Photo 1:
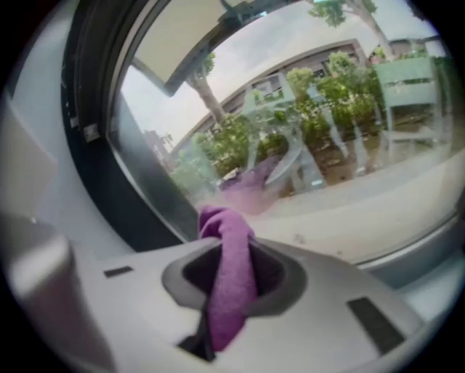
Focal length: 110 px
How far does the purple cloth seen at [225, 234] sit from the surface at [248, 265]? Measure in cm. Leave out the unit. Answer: 3.5
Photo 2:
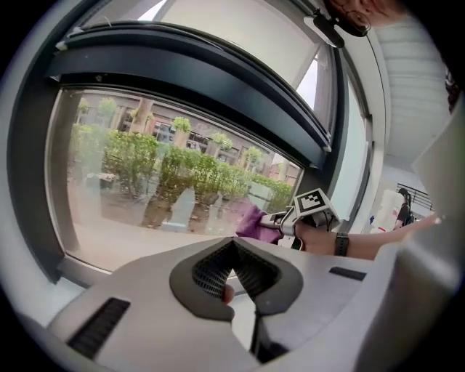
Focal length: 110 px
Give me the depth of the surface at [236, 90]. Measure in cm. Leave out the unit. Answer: 15.4
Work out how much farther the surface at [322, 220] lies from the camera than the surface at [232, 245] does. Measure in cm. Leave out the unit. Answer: 10.4
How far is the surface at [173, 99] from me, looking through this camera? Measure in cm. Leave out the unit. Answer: 17.2
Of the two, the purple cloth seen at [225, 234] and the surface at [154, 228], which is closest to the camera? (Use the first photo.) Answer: purple cloth seen at [225, 234]
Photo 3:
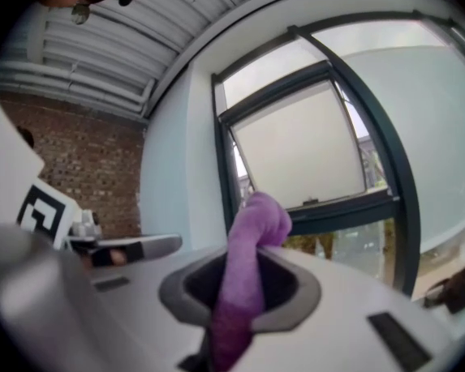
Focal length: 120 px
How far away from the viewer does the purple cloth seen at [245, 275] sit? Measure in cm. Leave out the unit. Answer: 7.8
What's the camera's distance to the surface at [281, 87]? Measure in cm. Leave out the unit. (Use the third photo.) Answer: 56.4
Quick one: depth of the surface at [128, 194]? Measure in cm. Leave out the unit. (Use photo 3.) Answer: 107.3
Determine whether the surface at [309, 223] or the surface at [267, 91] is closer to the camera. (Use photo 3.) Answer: surface at [309, 223]
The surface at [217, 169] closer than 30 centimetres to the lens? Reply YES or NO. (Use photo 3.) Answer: NO
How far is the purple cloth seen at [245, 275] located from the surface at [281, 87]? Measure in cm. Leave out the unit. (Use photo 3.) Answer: 85.1
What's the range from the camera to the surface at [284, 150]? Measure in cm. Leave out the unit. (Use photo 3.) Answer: 75.0
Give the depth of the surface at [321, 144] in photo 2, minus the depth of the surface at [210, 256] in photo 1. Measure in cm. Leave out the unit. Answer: 20.6
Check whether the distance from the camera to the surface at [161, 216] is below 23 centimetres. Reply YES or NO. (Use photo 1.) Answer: NO
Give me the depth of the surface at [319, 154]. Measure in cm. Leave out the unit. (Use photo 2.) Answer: 29.7
